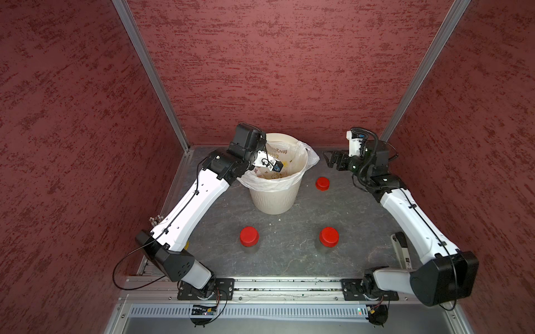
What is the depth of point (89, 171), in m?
0.62
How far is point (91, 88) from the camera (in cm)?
62.3
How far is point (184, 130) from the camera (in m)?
1.18
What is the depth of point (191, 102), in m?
1.04
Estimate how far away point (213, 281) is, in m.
0.67
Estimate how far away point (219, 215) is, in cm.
94.9
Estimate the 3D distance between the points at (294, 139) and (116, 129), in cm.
66.3
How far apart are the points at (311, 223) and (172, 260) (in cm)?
65.2
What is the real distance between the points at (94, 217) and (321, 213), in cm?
86.0
